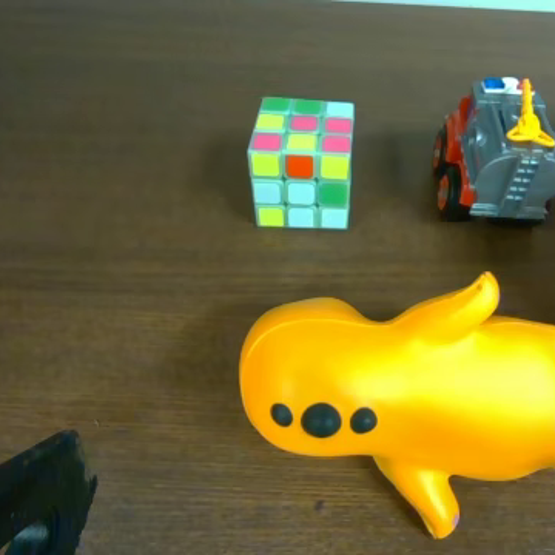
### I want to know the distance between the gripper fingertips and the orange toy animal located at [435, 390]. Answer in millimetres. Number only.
88

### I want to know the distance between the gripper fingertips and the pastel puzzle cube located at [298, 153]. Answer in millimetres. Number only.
195

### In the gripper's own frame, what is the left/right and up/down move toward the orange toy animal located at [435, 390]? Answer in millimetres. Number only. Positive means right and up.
(36, -40)

